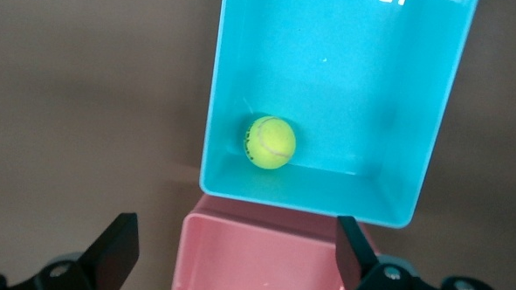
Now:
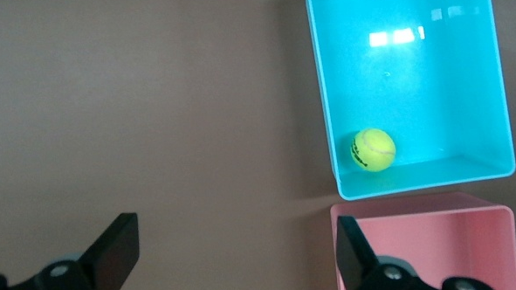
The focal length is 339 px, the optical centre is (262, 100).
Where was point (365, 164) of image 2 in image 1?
[251, 157]
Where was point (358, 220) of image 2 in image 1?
[214, 216]
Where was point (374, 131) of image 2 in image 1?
[278, 124]
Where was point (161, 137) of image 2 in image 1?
[35, 43]
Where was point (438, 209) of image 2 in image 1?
[310, 233]
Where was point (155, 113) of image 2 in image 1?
[34, 13]
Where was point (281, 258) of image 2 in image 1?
[142, 214]
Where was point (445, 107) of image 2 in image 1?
[377, 121]
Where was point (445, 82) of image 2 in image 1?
[389, 92]
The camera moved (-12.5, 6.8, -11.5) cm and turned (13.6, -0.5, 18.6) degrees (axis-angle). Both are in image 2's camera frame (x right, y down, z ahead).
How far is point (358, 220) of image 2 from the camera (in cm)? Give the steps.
Same point in image 1: (214, 216)
Lens distortion: small
Corrected for the turn = (214, 216) rotated by (-13.6, 0.5, -18.6) degrees = (270, 325)
Disparity in y = 325 − 220 = 105 px
Pixels from centre = 325 − 100 = 225 px
Depth = (focal length × move down − pixels from centre × move ahead) / disparity = (339 × 6.8 − 225 × (-11.5)) / 105 = (2305.2 − (-2587.5)) / 105 = 4892.7 / 105 = 46.6 cm
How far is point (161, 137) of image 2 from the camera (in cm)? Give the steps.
Same point in image 1: (35, 43)
Lens distortion: small
Corrected for the turn = (35, 43) rotated by (-13.6, 0.5, -18.6) degrees = (43, 198)
Disparity in x = 43 − 161 = -118 px
Pixels from centre = 43 − 262 = -219 px
Depth = (focal length × move right − pixels from centre × move ahead) / disparity = (339 × (-12.5) − (-219) × (-11.5)) / (-118) = (-4237.5 − 2518.5) / (-118) = -6756 / (-118) = 57.3 cm
